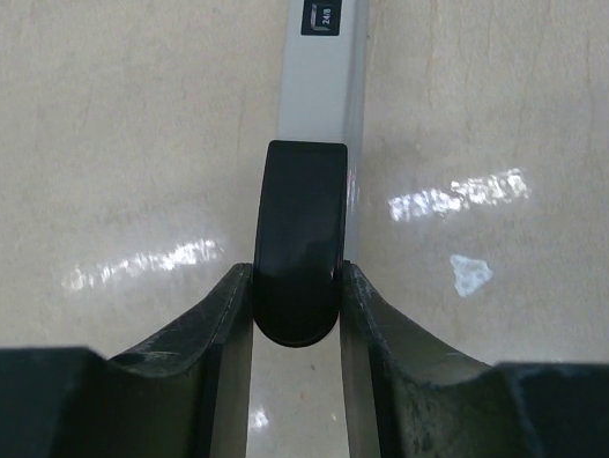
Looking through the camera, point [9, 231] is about 8.2 inches away.
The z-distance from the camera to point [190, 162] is 7.8 inches.
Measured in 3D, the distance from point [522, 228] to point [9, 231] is 9.0 inches.
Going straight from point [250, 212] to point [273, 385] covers 3.0 inches.
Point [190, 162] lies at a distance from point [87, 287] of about 2.9 inches.
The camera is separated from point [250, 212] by 7.8 inches.
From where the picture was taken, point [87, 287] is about 8.1 inches away.
